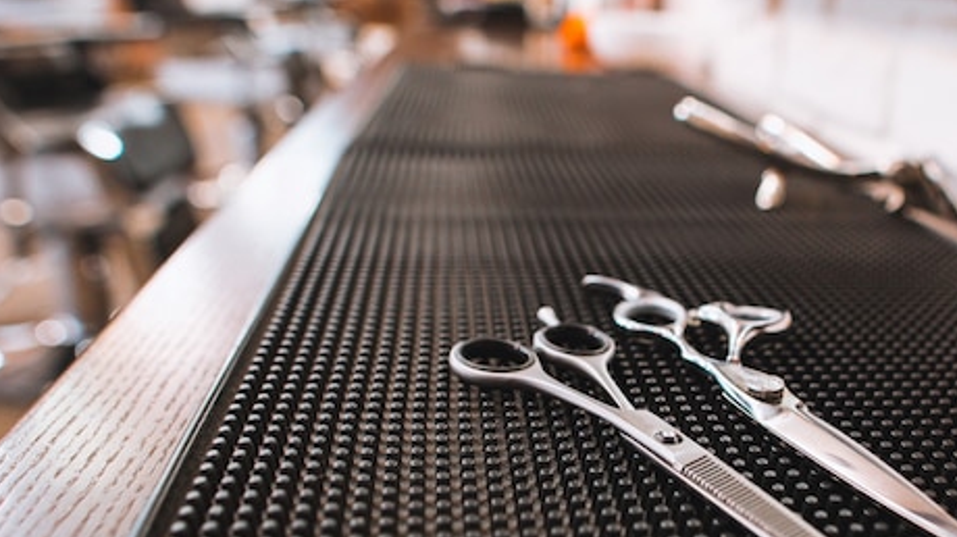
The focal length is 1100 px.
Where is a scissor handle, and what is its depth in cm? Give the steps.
Position in the image: (743, 323)
Edge pixels: (695, 315), (789, 325)
Span in the image = √((789 − 695)² + (325 − 315)²) = 95 px
Actual span ≈ 3.5 cm
Distance from the camera = focal length × actual span / span in the image = 1100 × 3.5 / 95 = 40.5 cm
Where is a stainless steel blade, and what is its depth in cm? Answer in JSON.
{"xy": [866, 473], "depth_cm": 30.1}
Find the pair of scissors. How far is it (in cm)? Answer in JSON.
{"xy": [660, 442], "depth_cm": 30.8}
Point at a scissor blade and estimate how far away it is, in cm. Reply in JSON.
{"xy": [752, 508], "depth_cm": 28.0}
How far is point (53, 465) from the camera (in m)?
0.30
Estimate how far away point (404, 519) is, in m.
0.27
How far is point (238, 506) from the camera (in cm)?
27.2
